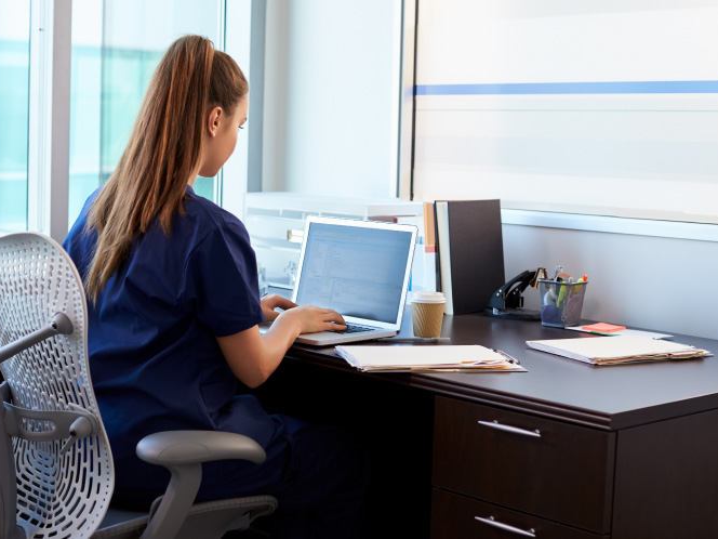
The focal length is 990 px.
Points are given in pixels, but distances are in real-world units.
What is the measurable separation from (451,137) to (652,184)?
0.59 metres

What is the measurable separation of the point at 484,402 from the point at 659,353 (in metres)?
0.46

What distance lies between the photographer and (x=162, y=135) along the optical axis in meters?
1.67

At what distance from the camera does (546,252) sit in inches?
93.6

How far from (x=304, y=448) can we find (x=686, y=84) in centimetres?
115

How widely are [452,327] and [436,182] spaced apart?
63cm

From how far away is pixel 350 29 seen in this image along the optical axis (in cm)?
281

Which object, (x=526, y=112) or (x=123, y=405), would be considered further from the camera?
(x=526, y=112)

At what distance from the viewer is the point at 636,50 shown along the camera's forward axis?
222 centimetres

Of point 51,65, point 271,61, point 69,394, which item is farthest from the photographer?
point 271,61

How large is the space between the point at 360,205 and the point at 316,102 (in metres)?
0.59

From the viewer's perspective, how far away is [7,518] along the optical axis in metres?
1.52

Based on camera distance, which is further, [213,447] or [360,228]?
[360,228]

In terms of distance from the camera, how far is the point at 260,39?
9.67ft

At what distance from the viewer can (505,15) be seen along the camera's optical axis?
2459mm

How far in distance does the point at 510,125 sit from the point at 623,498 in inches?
48.2

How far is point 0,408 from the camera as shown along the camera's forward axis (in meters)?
1.53

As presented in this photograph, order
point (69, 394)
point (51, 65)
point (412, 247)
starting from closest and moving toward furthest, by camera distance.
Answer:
point (69, 394) → point (412, 247) → point (51, 65)

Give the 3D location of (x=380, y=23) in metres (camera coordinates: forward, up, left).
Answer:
(2.73, 0.68, -0.06)

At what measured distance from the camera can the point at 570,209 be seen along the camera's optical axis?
2347mm

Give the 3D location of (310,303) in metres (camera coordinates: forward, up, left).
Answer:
(2.17, -0.08, 0.11)

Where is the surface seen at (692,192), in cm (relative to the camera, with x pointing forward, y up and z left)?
(215, 17, -73)

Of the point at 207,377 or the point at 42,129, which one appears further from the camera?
the point at 42,129
